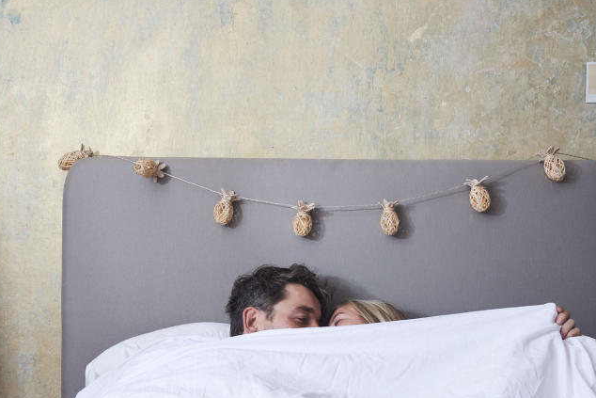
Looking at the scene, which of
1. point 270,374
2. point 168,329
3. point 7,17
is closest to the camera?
point 270,374

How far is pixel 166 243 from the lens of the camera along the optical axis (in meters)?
1.64

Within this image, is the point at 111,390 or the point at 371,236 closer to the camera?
the point at 111,390

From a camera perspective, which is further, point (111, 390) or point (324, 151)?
point (324, 151)

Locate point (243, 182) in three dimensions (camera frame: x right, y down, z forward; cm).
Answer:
(-15, -5, 167)

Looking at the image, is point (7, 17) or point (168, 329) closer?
point (168, 329)

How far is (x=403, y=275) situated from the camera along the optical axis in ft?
5.32

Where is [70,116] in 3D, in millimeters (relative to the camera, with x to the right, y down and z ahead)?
(-693, -251, 1816)

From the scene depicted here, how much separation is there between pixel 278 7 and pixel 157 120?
0.50m

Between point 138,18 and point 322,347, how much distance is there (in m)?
1.16

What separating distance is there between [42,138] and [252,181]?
0.68 m

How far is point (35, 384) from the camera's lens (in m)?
1.80

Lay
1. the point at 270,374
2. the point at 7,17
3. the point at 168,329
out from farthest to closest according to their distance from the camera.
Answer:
the point at 7,17, the point at 168,329, the point at 270,374

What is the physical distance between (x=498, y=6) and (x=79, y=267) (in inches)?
56.6

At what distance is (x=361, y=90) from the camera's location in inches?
71.2

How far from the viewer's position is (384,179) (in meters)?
1.65

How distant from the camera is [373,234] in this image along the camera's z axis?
5.37ft

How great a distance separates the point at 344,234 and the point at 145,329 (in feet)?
2.02

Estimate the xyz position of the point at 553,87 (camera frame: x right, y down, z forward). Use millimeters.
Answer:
(760, -331, 1802)

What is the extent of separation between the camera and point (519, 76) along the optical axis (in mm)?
1802

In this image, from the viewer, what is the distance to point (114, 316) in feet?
5.33

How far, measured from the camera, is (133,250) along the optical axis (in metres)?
1.64

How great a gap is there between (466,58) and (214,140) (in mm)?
794
